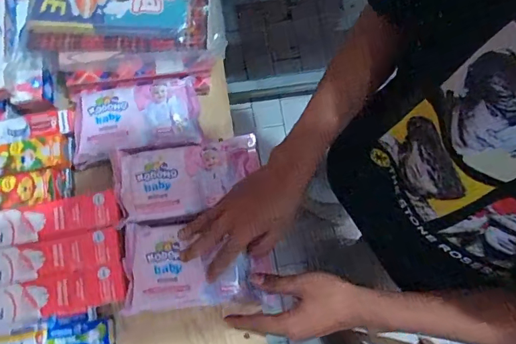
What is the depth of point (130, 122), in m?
0.586
